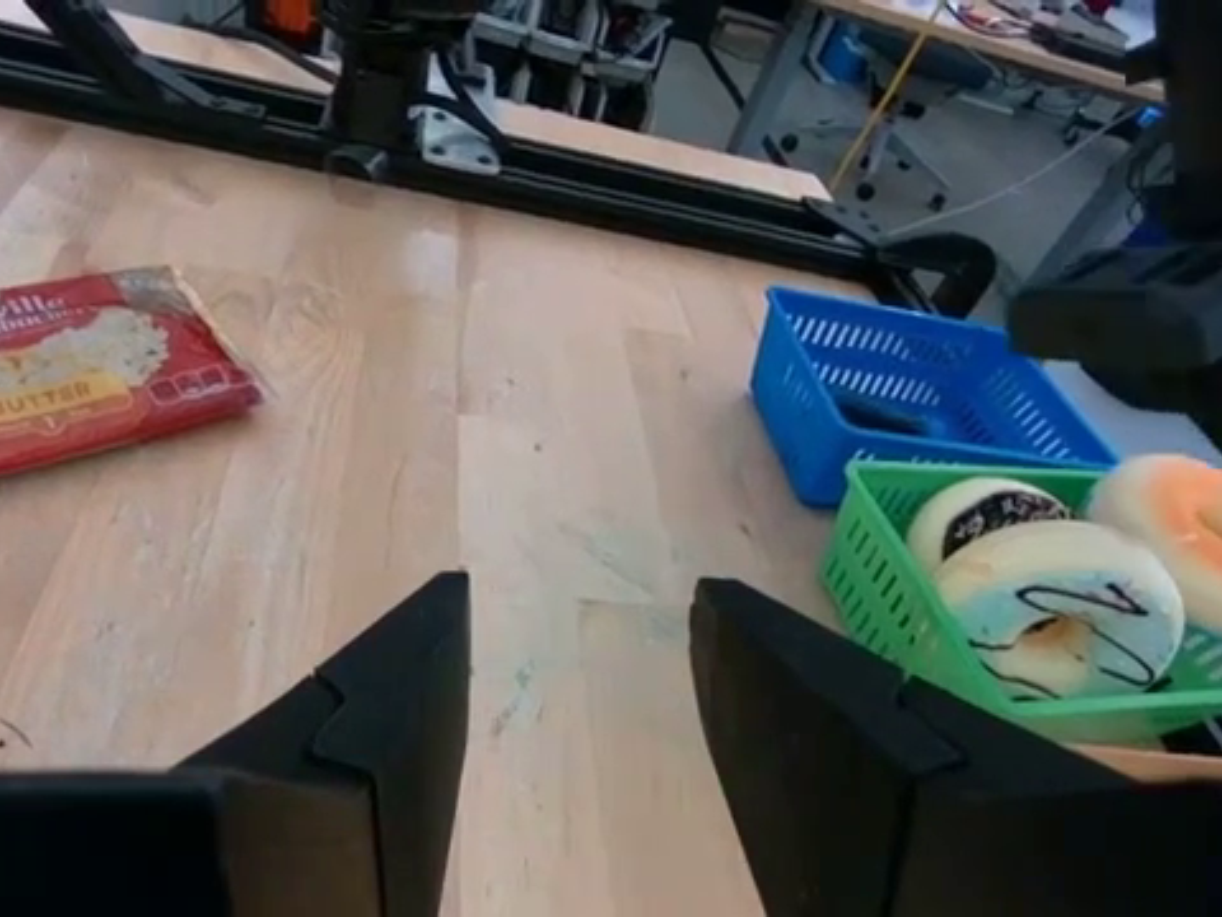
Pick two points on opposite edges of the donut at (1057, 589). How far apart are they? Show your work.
Actual size ~ 5.9 cm
Edges: (1055, 520), (1066, 695)
Apparent size = sqrt((1066 - 1055)**2 + (695 - 520)**2) = 175 px
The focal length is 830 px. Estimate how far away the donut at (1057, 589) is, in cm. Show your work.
Distance from the camera = focal length * actual size / apparent size = 830 * 5.9 / 175 = 28.0 cm
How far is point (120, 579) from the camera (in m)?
0.28
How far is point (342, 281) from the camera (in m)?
0.44
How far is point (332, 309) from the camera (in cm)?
41.6
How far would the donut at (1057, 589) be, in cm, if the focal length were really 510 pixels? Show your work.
Distance from the camera = focal length * actual size / apparent size = 510 * 5.9 / 175 = 17.2 cm
